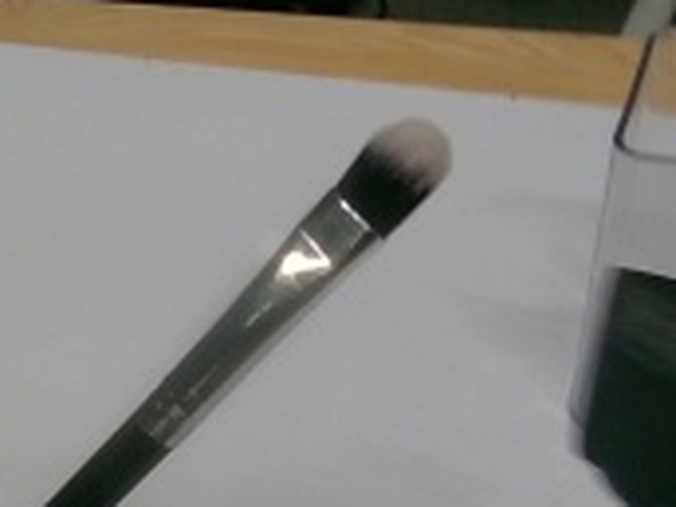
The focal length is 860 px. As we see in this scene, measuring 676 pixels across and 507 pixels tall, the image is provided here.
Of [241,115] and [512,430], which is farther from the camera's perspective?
[241,115]

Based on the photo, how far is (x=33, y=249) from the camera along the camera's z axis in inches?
14.06

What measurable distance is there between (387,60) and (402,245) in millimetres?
182

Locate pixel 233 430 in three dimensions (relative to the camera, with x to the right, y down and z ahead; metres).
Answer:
(-0.035, 0.059, 0.281)

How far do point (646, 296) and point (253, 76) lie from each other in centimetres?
38.1

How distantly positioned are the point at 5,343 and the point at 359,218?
9.98 inches

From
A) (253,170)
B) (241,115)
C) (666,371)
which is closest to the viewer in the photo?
(666,371)

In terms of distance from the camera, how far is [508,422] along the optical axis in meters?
0.280

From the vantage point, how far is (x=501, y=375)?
0.967ft

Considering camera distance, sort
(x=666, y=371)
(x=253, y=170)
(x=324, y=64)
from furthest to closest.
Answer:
1. (x=324, y=64)
2. (x=253, y=170)
3. (x=666, y=371)

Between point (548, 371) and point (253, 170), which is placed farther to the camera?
point (253, 170)

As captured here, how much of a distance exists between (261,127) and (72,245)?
112mm

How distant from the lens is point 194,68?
1.531 ft

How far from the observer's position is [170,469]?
0.270 m

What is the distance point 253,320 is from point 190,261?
9.65 inches

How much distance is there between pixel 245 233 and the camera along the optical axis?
35.7cm

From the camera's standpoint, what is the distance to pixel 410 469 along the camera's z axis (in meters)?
0.269

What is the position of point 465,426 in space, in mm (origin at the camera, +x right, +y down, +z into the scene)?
(38, 54, 280)

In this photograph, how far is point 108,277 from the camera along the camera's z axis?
34.1 centimetres

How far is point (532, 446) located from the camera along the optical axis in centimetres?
27.3

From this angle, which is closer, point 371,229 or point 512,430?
point 371,229

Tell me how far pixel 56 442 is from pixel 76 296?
0.240ft

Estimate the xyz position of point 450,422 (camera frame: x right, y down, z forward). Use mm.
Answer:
(34, 53, 281)
